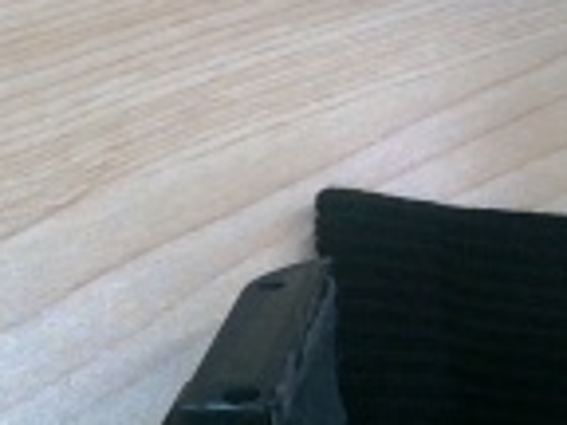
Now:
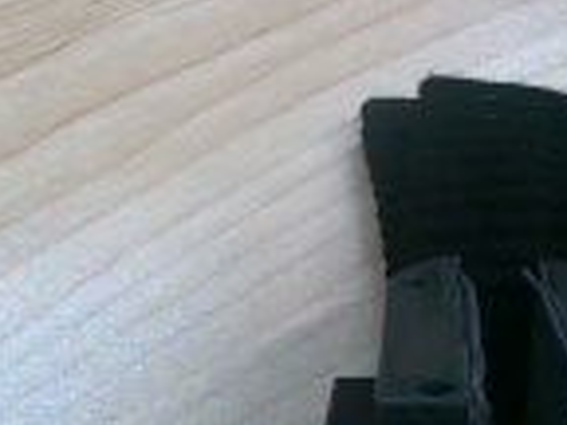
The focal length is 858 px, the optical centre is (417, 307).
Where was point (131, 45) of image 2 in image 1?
[152, 196]
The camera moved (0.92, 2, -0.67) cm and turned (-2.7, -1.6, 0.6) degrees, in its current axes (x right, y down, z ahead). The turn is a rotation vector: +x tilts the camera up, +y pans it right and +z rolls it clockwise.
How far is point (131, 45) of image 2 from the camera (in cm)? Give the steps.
Match in image 1: (152, 196)
Lens distortion: small
Corrected for the turn = (152, 196) rotated by (2.7, 1.6, -0.6) degrees = (175, 158)
Parallax in y = 158 - 45 = 113 px
Pixels from centre = 158 - 307 = -149 px
Depth = (focal length * move down - pixels from centre * move ahead) / parallax = (858 * 2 - (-149) * (-0.67)) / 113 = (1716 - 99.83) / 113 = 1616.17 / 113 = 14.3 cm
